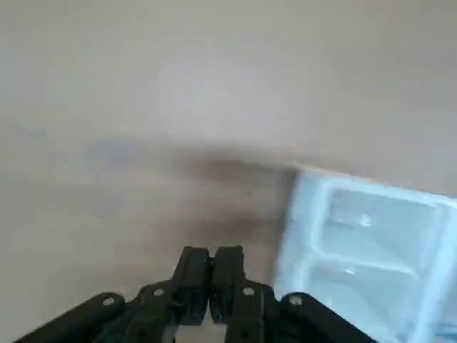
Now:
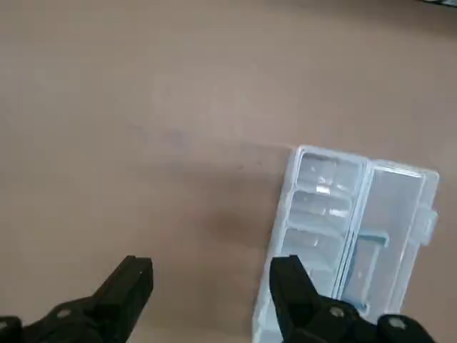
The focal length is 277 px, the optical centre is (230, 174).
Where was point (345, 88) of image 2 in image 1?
[390, 71]
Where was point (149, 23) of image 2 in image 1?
out of view
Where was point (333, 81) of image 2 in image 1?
[369, 58]
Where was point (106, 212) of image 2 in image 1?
out of view
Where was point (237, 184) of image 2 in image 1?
[210, 229]
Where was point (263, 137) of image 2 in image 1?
[253, 153]
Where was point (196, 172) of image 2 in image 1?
[142, 211]
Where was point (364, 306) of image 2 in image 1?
out of view
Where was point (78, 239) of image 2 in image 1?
out of view
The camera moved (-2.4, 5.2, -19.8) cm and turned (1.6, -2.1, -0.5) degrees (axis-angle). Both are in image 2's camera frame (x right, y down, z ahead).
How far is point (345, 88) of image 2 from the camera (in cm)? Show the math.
Match in image 1: (390, 71)
Lens distortion: small
Without the rotation = (390, 71) rotated by (-1.6, 2.1, 0.5) degrees = (403, 79)
Shift in x = 403 - 345 = 58 px
Pixels from centre = 403 - 230 = 173 px
Depth = (focal length × move right - pixels from centre × move ahead) / shift = (277 × (-2.4) - 173 × (-19.8)) / 58 = (-664.8 - (-3425.4)) / 58 = 2760.6 / 58 = 47.6 cm
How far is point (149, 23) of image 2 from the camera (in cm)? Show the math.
Match in image 1: out of view, so can't triangulate
Estimated depth ≈ 47.4 cm
